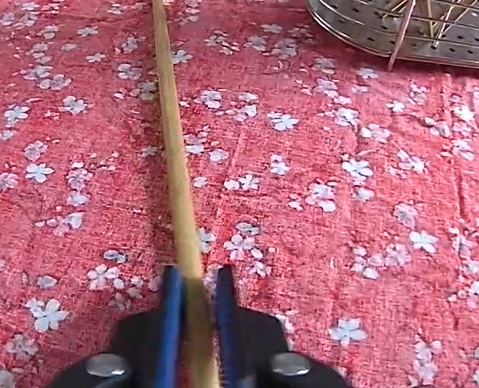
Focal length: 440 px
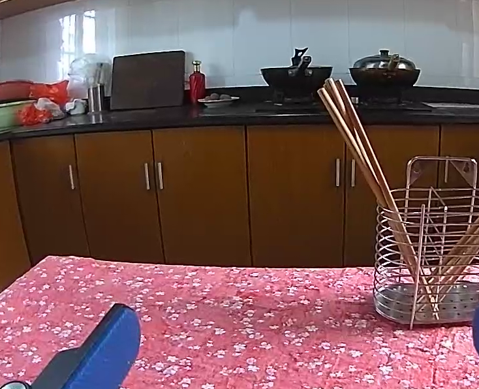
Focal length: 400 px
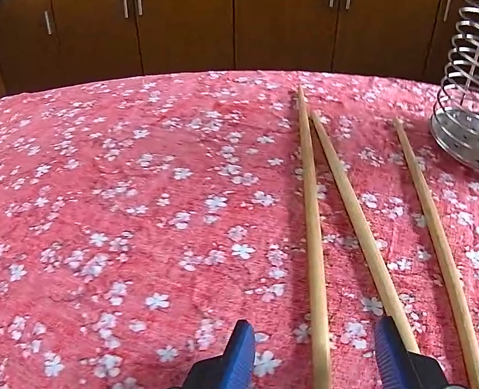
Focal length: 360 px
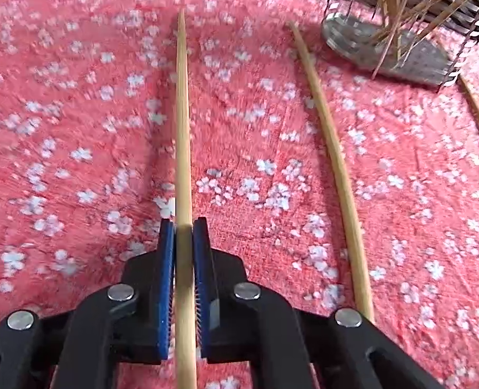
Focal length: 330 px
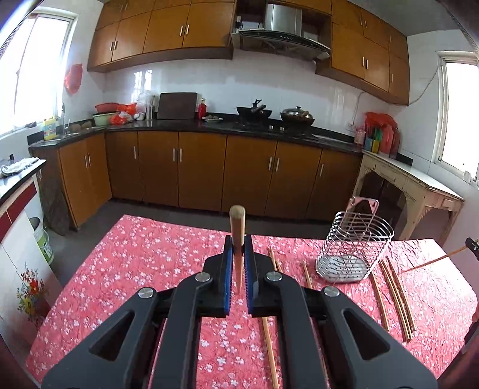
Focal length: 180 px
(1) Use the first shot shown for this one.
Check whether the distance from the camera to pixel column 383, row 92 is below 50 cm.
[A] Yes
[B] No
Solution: [A]
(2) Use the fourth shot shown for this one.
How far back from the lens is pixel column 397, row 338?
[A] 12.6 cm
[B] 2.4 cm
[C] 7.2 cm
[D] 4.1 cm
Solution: [A]
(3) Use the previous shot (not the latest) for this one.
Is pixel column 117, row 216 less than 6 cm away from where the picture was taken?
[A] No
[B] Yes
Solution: [A]
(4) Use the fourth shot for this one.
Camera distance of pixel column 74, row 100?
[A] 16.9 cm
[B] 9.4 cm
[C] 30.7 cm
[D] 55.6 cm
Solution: [A]
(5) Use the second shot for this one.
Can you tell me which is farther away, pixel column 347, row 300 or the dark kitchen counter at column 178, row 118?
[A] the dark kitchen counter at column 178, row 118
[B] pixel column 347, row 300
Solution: [A]
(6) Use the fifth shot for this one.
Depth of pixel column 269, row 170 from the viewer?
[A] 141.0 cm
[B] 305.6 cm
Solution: [A]
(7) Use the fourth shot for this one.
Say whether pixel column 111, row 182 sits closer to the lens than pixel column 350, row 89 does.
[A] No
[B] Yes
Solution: [B]
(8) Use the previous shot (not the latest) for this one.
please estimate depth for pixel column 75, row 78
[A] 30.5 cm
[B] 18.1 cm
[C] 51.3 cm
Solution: [B]
